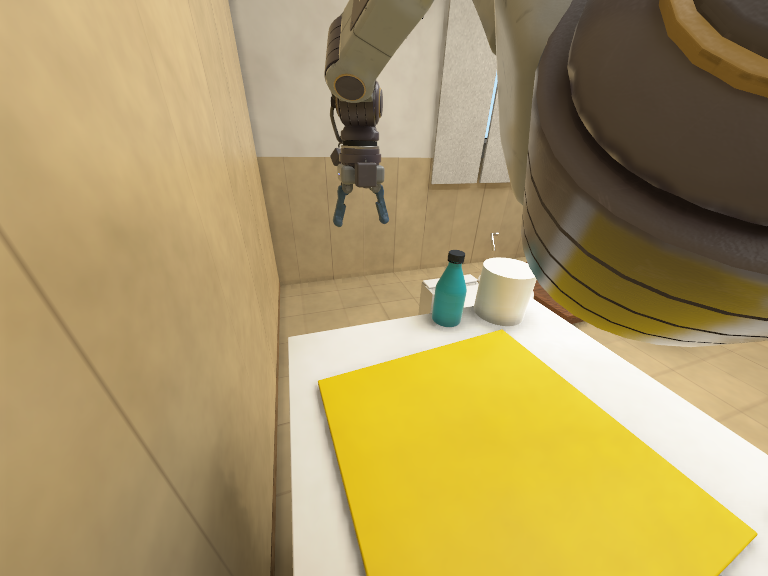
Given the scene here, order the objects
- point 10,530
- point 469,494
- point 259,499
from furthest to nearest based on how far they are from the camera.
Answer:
point 259,499, point 469,494, point 10,530

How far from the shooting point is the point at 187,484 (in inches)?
16.14

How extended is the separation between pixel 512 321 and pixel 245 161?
146.8cm

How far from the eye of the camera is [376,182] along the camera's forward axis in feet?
1.453

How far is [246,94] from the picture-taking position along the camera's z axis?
1.778 metres

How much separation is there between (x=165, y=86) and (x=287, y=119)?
1.611 meters

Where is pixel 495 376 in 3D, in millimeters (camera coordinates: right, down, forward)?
(185, 146, 453)

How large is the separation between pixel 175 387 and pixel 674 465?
689 millimetres

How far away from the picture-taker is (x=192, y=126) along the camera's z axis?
2.133 ft

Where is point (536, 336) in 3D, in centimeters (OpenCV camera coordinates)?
(31.6, 10.0, 56.7)

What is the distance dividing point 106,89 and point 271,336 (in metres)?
1.293

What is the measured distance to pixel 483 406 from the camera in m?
0.402

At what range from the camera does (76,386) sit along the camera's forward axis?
0.243 meters

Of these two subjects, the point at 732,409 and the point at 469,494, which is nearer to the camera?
the point at 469,494

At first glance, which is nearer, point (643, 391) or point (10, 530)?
point (10, 530)

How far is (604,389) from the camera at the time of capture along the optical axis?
1.478 feet

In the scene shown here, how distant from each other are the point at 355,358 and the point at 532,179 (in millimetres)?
461

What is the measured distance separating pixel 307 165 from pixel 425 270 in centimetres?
146.1

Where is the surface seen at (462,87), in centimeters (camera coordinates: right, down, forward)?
(59.3, -151.4, 206.8)

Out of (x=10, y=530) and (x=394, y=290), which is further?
(x=394, y=290)

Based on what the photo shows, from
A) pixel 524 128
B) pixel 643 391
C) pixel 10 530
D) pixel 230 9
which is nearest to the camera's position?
pixel 524 128

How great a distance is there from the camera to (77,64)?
0.298 meters

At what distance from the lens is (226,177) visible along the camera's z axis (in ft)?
3.056
